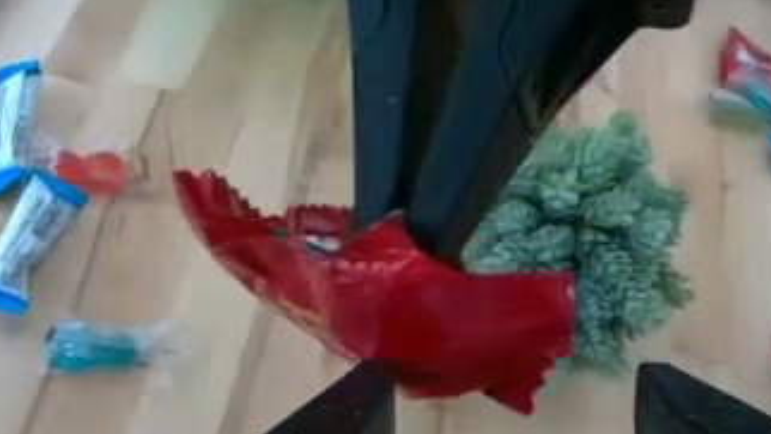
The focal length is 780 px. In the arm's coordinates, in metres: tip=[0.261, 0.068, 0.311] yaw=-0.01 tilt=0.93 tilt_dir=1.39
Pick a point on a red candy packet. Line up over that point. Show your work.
Red candy packet: at (470, 332)
Where the gripper would land: (519, 395)
Error right in the picture ≈ -0.009 m
Error up in the picture ≈ 0.006 m
Picture right, in the arm's axes = (cos(yaw), sin(yaw)) = (cos(-0.01), sin(-0.01)) = (1.000, -0.010)
Picture up, in the arm's axes = (-sin(yaw), cos(yaw)) = (0.010, 1.000)
Move = error right × picture right + error up × picture up = -0.009 × (1.000, -0.010) + 0.006 × (0.010, 1.000) = (-0.009, 0.006) m
New position = tip + move = (0.261, 0.068) + (-0.009, 0.006) = (0.252, 0.074) m
Distance to move = √((-0.009)² + 0.006²) = 0.011 m
Lined up before the move (within 0.02 m)? 0.011 < 0.02, so yes
